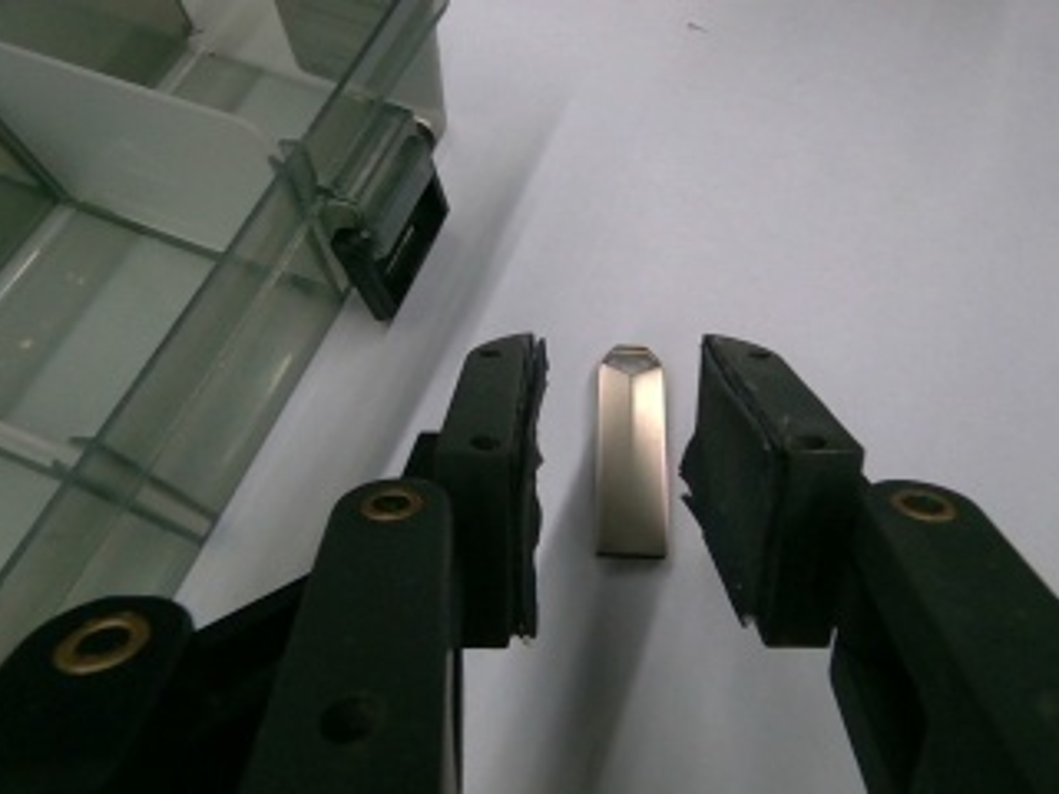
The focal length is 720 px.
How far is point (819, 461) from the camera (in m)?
0.066
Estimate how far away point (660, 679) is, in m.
0.116
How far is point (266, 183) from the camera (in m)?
0.109
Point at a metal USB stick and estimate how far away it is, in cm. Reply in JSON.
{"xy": [633, 451], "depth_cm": 12.9}
